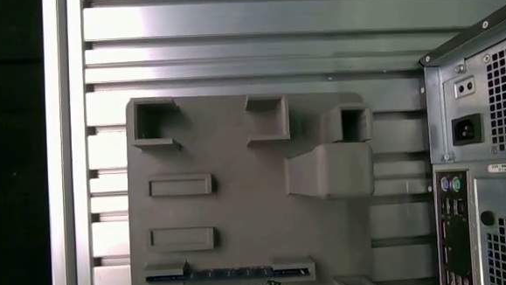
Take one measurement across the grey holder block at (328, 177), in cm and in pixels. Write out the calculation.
True size ~ 2.7 cm
Edges: (327, 144), (330, 197)
Apparent size = sqrt((330 - 327)**2 + (197 - 144)**2) = 53 px
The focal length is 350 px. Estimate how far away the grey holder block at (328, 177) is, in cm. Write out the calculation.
Distance = focal length * true size / apparent size = 350 * 2.7 / 53 = 17.8 cm
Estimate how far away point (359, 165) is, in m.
0.176
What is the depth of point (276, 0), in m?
0.327
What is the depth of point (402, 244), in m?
0.325
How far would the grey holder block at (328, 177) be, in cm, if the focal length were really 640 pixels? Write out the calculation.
Distance = focal length * true size / apparent size = 640 * 2.7 / 53 = 32.6 cm
